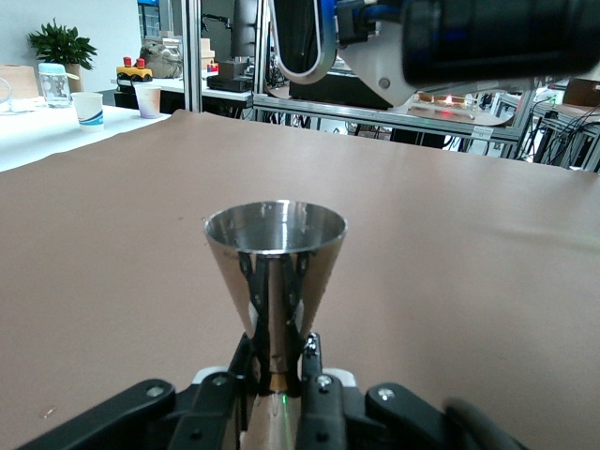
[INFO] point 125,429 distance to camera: 9.7 centimetres
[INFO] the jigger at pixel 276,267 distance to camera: 10.1 centimetres
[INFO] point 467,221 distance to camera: 59.3 centimetres
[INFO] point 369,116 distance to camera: 159.3 centimetres
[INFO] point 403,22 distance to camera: 11.9 centimetres
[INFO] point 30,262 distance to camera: 38.0 centimetres
